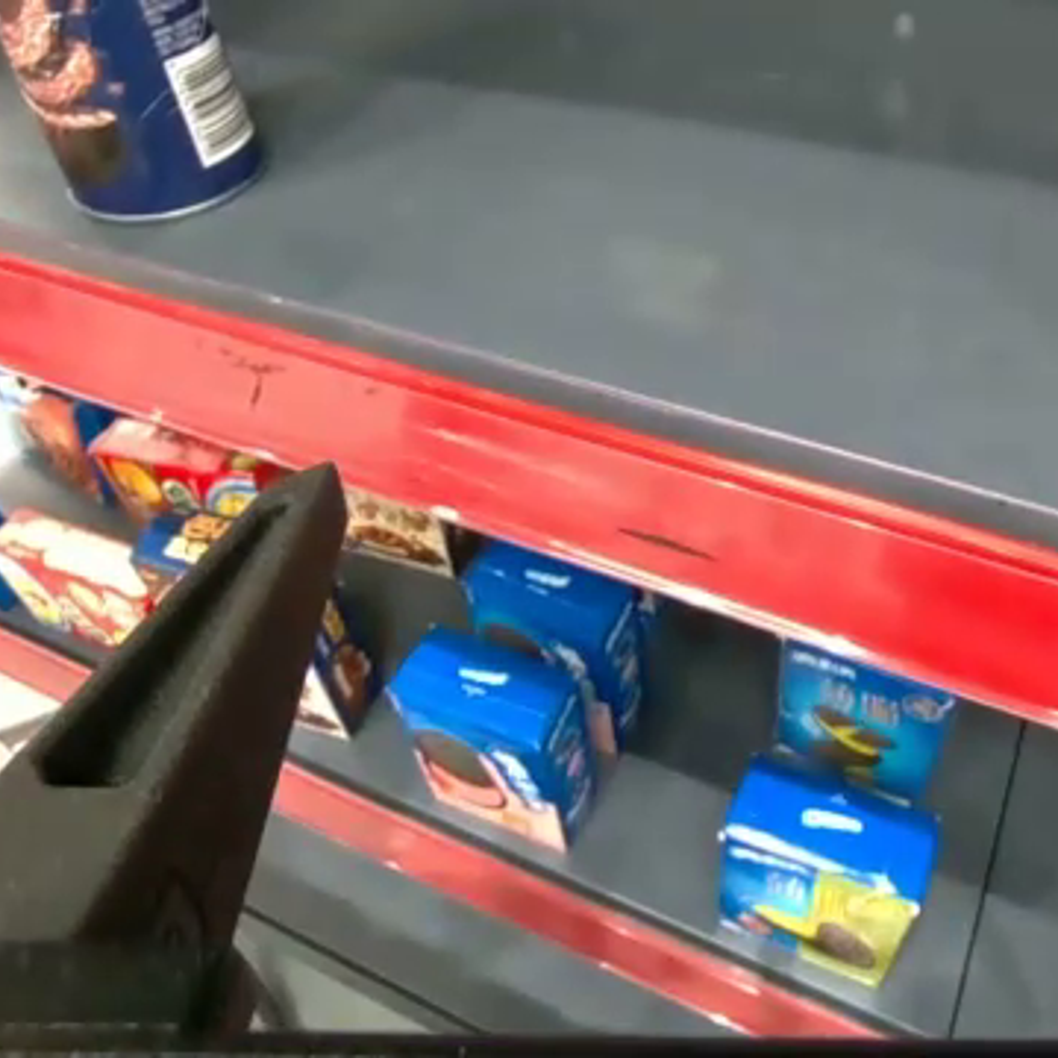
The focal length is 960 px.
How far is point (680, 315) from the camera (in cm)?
27.6
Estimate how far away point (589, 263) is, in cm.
29.6
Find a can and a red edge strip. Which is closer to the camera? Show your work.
Can: at (116, 60), depth ≈ 28.6 cm
Red edge strip: at (665, 965), depth ≈ 59.5 cm
Comparison: 28.6 < 59.5
Answer: can
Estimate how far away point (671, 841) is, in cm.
61.7
